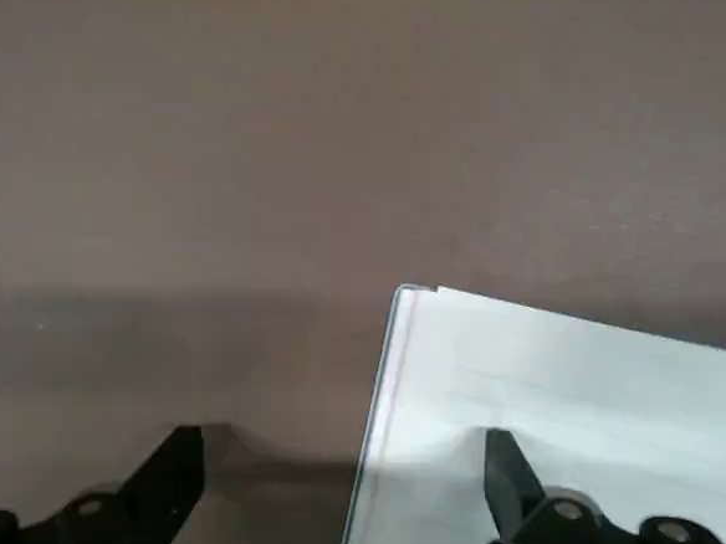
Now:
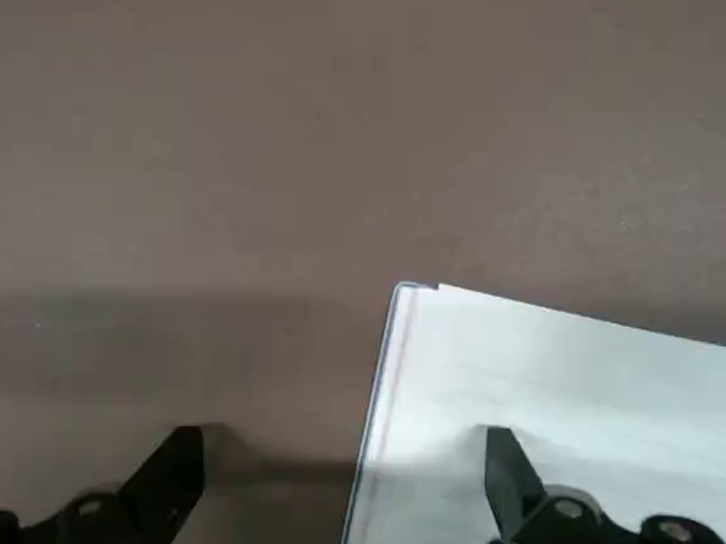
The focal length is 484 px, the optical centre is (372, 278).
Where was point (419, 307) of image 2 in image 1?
[419, 310]
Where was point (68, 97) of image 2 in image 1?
[69, 97]
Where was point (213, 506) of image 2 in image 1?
[213, 506]
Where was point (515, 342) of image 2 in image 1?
[515, 344]
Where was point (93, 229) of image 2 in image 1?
[94, 230]
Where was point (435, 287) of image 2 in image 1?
[435, 290]
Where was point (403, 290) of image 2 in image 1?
[404, 292]
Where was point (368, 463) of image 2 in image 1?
[369, 464]
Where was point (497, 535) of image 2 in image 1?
[496, 536]
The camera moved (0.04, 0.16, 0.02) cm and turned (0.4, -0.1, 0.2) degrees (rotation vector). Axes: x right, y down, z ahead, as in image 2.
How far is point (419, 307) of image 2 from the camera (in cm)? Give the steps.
Match in image 1: (419, 310)
Lens distortion: small
With the camera's turn undone = (419, 310) rotated by (-0.4, 0.1, -0.2) degrees = (420, 313)
Disparity in y = 313 - 307 = 6 px, too small to triangulate
Depth ≈ 14.3 cm
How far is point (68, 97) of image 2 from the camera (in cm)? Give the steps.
Match in image 1: (69, 97)
Lens distortion: small
With the camera's turn undone = (69, 97) rotated by (-0.4, 0.1, -0.2) degrees = (70, 102)
Disparity in y = 102 - 97 = 5 px, too small to triangulate
Depth ≈ 15.2 cm
